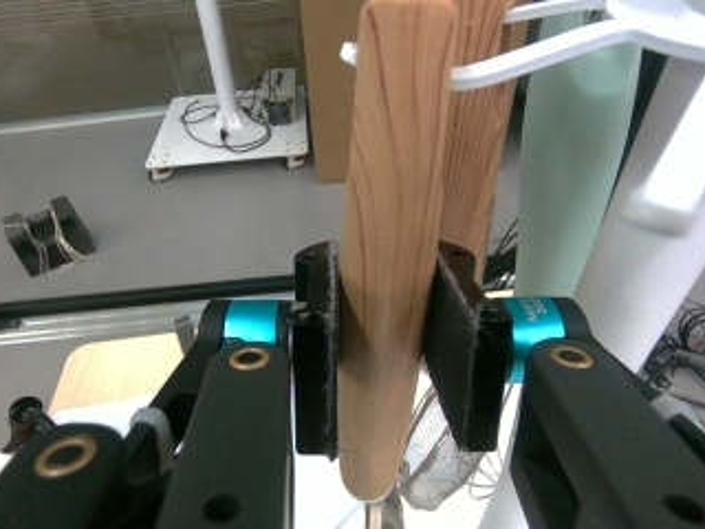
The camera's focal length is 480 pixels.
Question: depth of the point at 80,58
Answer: 7.2 ft

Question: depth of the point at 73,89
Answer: 7.4 ft

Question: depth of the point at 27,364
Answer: 4.2 ft

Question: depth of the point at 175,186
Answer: 6.2 ft

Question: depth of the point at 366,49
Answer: 0.2 ft

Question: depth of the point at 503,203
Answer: 5.8 ft

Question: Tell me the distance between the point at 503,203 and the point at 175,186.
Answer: 4.2 ft

